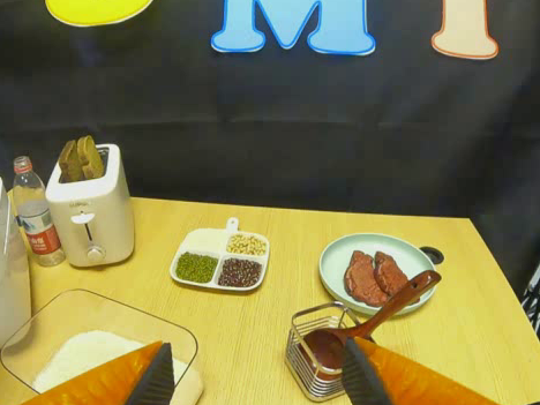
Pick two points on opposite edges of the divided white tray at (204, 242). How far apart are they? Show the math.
Physical size ~ 15.7 cm
Edge pixels: (179, 247), (267, 259)
Apparent size = sqrt((267 - 179)**2 + (259 - 247)**2) = 89 px
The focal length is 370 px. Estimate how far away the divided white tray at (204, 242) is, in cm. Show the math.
Depth = focal length * physical size / apparent size = 370 * 15.7 / 89 = 65.3 cm
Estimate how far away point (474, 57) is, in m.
0.67
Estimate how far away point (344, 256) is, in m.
0.62
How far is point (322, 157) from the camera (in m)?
0.82
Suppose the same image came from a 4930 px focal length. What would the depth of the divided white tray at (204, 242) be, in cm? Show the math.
Depth = focal length * physical size / apparent size = 4930 * 15.7 / 89 = 869.7 cm
